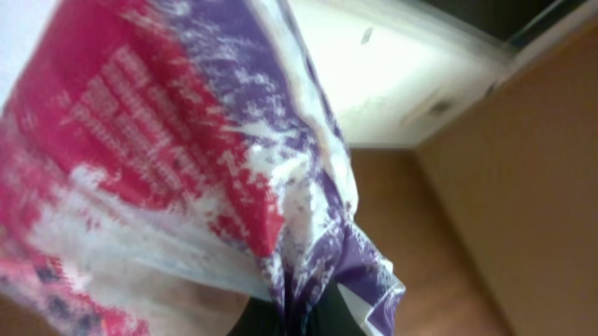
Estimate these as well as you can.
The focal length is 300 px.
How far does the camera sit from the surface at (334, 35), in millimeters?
491 mm
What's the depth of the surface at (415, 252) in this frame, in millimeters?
799 mm
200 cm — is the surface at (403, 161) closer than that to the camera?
yes
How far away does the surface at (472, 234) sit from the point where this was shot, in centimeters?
94.0 cm
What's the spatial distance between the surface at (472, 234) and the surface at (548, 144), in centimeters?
33.2 cm
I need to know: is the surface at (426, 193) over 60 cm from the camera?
yes
